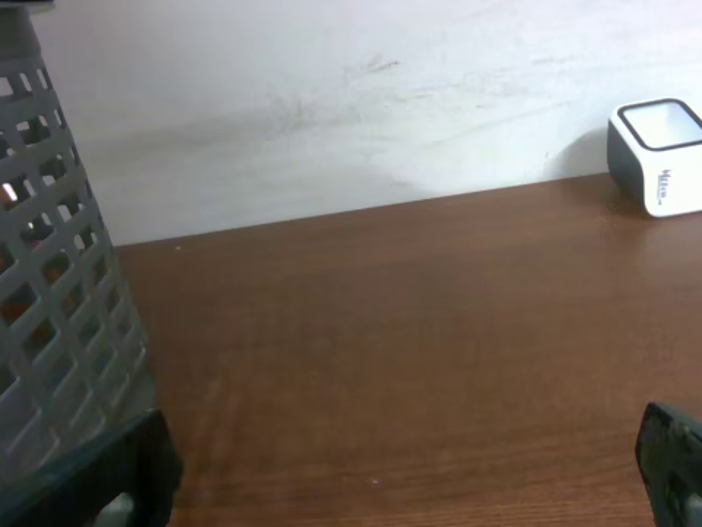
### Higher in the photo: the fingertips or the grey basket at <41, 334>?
the grey basket at <41, 334>

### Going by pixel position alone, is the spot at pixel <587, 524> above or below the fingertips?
below

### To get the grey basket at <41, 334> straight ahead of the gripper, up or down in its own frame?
down

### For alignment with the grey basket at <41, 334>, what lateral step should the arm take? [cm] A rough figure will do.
left by 20

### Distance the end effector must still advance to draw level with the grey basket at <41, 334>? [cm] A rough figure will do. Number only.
14

